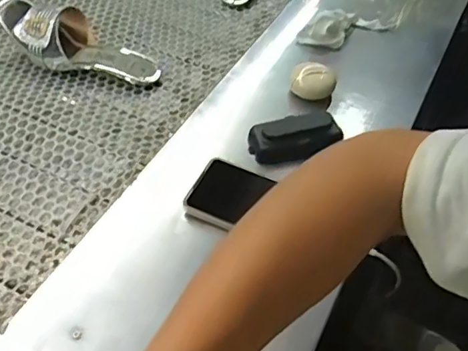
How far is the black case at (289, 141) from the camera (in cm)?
59.6
